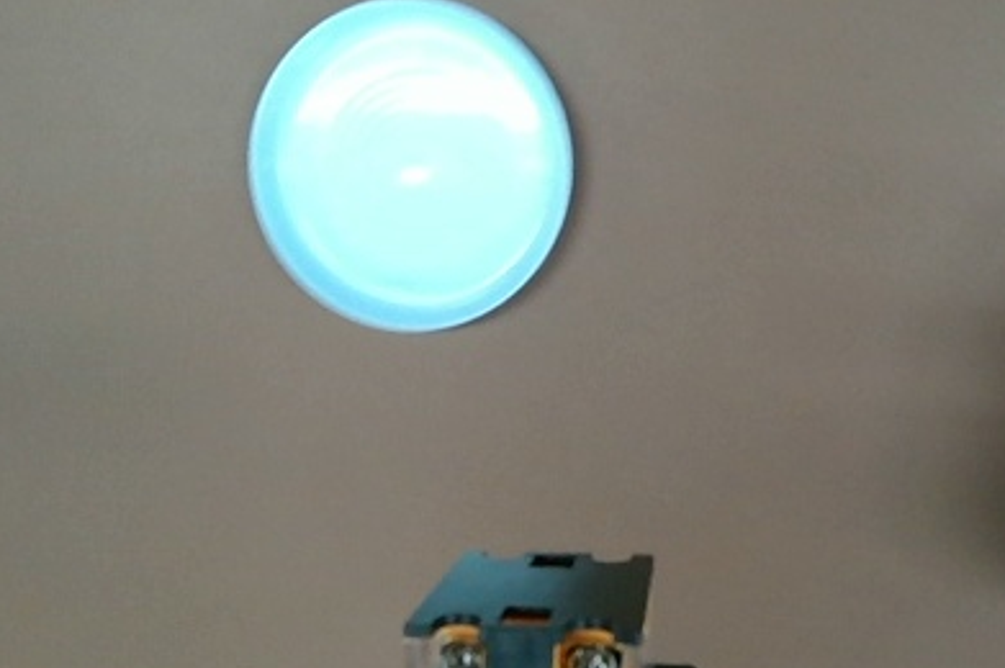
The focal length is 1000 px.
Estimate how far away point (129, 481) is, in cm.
64.0
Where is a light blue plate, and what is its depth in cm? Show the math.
Position in the image: (409, 168)
Opposite edges: (250, 163), (571, 163)
Span in pixels = 571 - 250 = 321 px
Physical span: about 18.9 cm
Distance = focal length * physical span / span in pixels = 1000 * 18.9 / 321 = 58.9 cm
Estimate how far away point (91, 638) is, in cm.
66.6
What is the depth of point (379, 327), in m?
0.599
